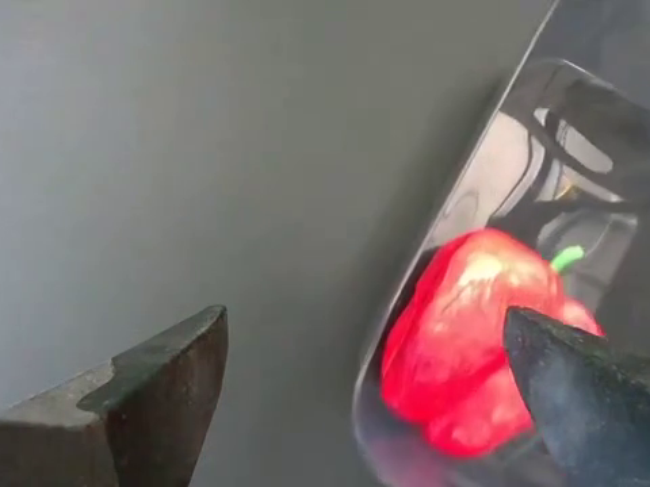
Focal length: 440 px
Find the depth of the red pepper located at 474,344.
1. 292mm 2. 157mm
2.
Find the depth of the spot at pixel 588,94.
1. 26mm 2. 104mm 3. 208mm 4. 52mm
3.
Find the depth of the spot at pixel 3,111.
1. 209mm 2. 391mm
1.
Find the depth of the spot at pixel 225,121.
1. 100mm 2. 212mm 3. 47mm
2.
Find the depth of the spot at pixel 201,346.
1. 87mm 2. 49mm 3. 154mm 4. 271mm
1.
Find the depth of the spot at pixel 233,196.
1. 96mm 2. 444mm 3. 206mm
3.
